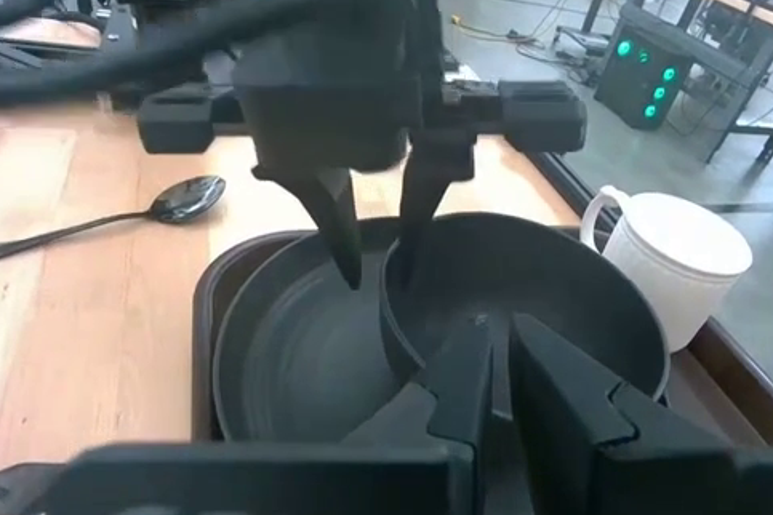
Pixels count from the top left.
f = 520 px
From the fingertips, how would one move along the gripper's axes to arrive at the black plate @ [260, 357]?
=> 11.2 cm left, then 9.0 cm down, then 14.2 cm forward
